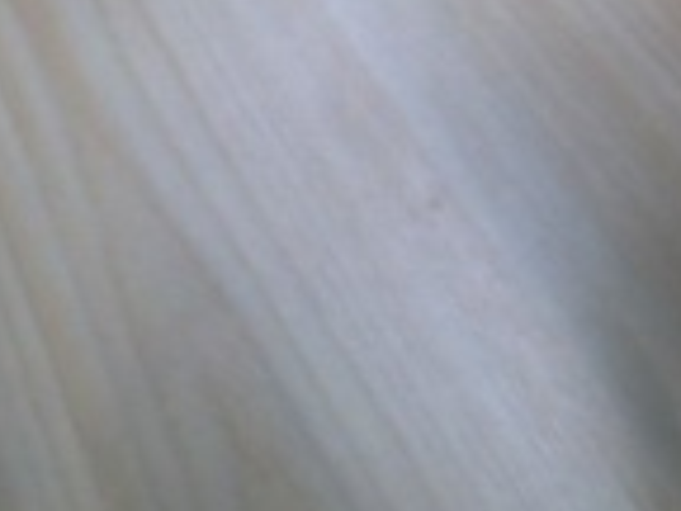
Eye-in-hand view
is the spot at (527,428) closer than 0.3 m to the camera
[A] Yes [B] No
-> A
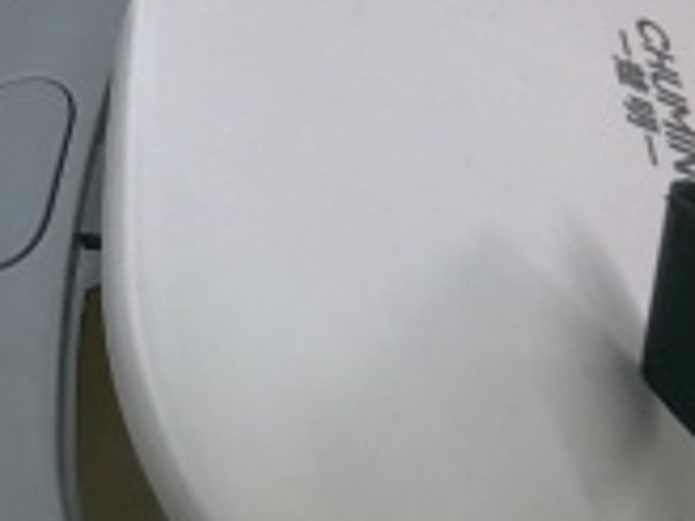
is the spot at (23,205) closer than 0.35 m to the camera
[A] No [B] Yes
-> B
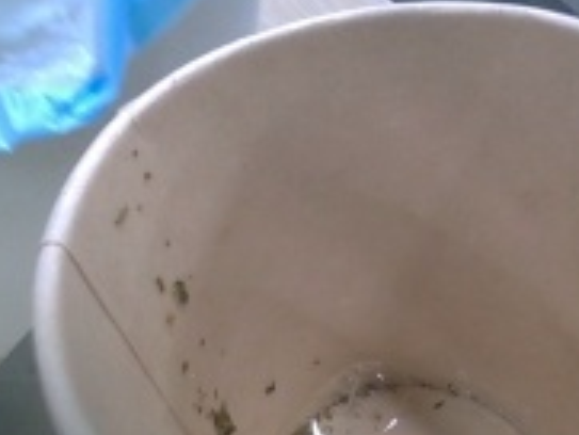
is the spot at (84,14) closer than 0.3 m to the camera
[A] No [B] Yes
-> B
